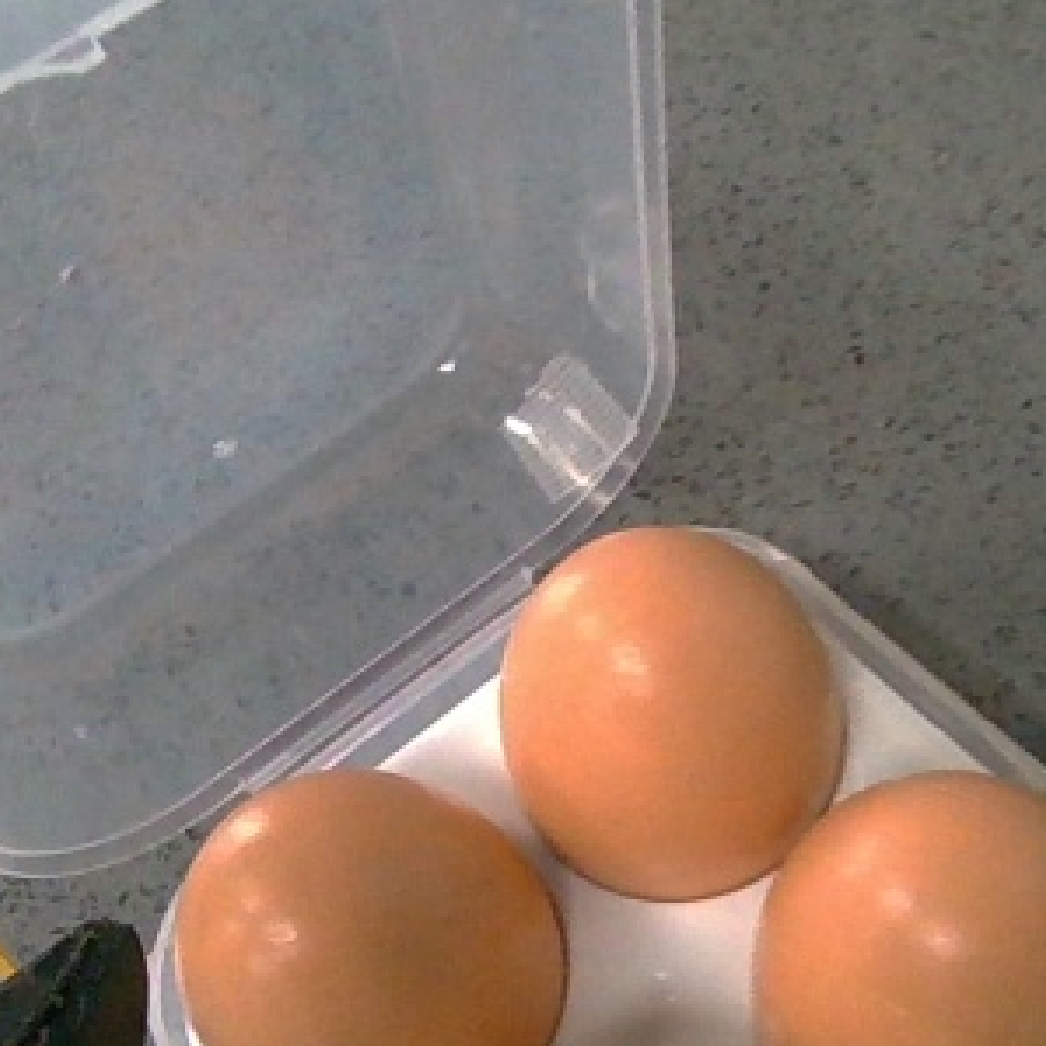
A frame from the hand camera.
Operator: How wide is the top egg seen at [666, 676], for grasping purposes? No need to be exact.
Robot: 4 cm
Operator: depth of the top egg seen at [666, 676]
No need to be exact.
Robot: 16 cm
